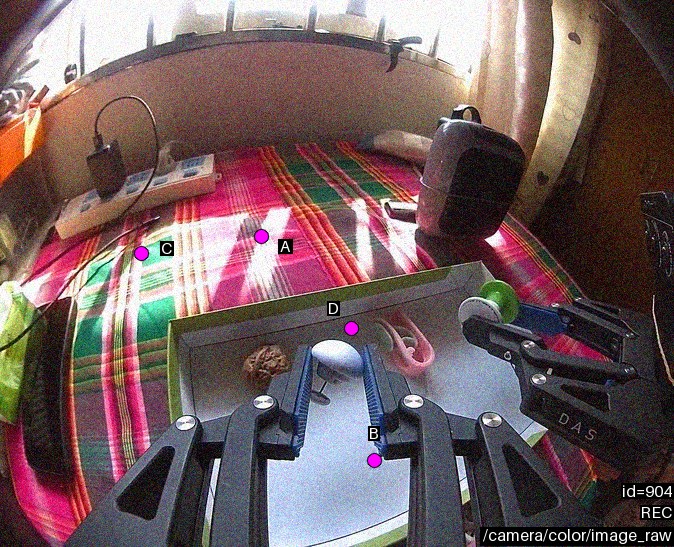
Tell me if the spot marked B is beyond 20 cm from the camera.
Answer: No
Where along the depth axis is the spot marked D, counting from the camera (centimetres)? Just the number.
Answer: 18.4
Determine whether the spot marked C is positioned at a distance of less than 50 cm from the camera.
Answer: Yes
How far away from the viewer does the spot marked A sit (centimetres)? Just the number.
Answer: 23.7
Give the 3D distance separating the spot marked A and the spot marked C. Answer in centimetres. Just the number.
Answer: 12.9
